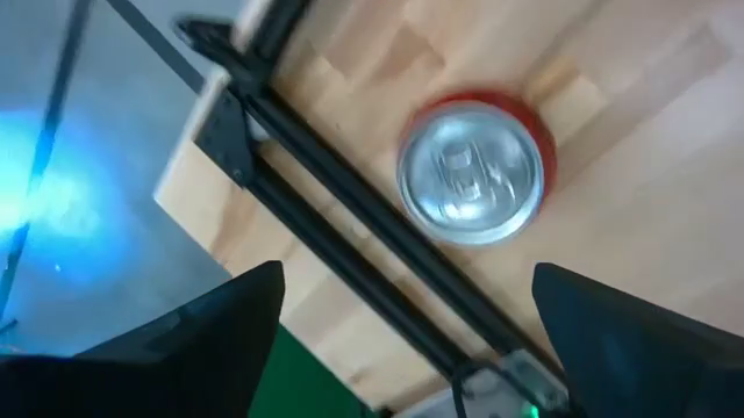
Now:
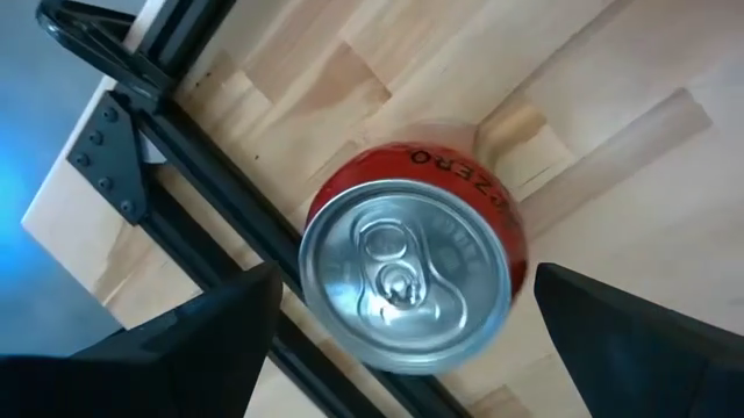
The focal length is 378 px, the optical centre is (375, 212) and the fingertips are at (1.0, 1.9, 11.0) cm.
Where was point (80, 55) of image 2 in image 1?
[206, 56]
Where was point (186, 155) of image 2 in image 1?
[283, 127]
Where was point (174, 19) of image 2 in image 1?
[270, 19]
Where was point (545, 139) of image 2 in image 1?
[580, 87]
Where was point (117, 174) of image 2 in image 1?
[230, 149]
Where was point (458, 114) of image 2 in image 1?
[503, 73]
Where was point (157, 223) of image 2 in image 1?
[261, 185]
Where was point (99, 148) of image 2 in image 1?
[216, 129]
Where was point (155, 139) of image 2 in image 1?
[258, 118]
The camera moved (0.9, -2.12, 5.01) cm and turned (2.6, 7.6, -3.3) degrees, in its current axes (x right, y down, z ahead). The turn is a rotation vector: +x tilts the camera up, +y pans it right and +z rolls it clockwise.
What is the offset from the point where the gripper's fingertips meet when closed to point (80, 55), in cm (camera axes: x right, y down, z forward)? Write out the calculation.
Match in image 1: (206, 56)
Lens distortion: small
Without the rotation = (206, 56) rotated by (-2.6, -7.6, 3.3) degrees = (155, 54)
Shift in x = 155 - 80 = 75 px
Pixels from centre = 155 - 375 = -220 px
Depth = (focal length * move right - pixels from centre * move ahead) / shift = (378 * 0.9 - (-220) * 5.01) / 75 = (340.2 - (-1102.2)) / 75 = 1442.4 / 75 = 19.2 cm
Right of the camera: about -15.2 cm
Down from the camera: about -8.1 cm
Offset = (right, down, depth) - fingertips = (-15.2, -8.1, 19.2) - (1.0, 1.9, 11.0) = (-16.2, -10.0, 8.2) cm
Would closing now pinch that exact spot? no
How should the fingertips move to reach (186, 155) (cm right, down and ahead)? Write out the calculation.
Match in image 1: (283, 127)
Lens distortion: small
Without the rotation = (283, 127) rotated by (-2.6, -7.6, 3.3) degrees = (234, 135)
Shift in x = 234 - 186 = 48 px
Pixels from centre = 234 - 375 = -141 px
Depth = (focal length * move right - pixels from centre * move ahead) / shift = (378 * 0.9 - (-141) * 5.01) / 48 = (340.2 - (-706.41)) / 48 = 1046.61 / 48 = 21.8 cm
Right of the camera = (x - centre x) * depth / focal length = (186 - 375) * 21.8 / 378 = -10.9 cm
Down from the camera = (y - centre y) * depth / focal length = (155 - 212) * 21.8 / 378 = -3.3 cm
Offset = (right, down, depth) - fingertips = (-10.9, -3.3, 21.8) - (1.0, 1.9, 11.0) = (-11.9, -5.2, 10.8) cm
Would closing now pinch that exact spot? no
